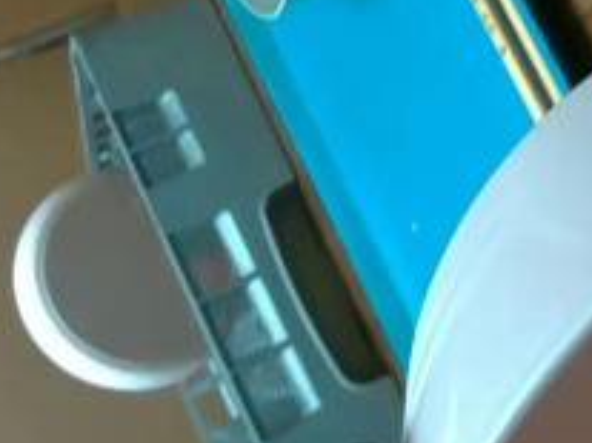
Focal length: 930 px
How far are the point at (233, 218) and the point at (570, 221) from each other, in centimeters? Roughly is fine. approximately 59 cm
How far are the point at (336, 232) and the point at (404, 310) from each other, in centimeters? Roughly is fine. approximately 10 cm
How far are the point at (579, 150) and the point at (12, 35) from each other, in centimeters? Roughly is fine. approximately 110 cm
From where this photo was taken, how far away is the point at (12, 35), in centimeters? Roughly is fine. approximately 111 cm
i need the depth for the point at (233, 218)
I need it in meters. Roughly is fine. approximately 0.67 m
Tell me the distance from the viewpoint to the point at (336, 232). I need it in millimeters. approximately 644 mm
